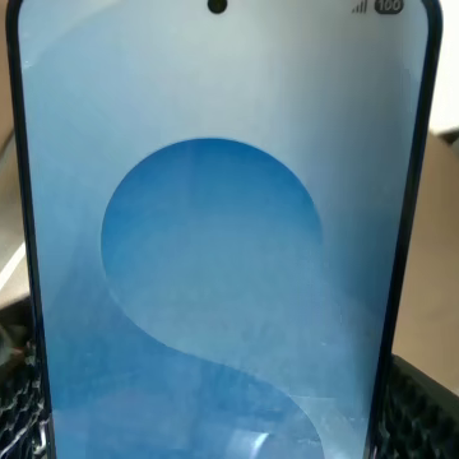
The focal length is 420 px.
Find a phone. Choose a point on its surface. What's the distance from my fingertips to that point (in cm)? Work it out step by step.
Where the fingertips would meet: at (206, 376), depth ≈ 9.5 cm
Phone: at (223, 116), depth ≈ 7.4 cm
Forward = object depth - fingertip depth = 7.4 - 9.5 = -2.1 cm
Right of the fingertips ≈ 0.3 cm
Down from the fingertips ≈ -5.4 cm
Total distance = √(forward² + right² + down²) = √((-2.1)² + 0.3² + (-5.4)²) = 5.8 cm
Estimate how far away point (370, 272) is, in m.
0.081
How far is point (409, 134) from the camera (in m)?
0.073
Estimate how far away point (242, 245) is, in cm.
8.0
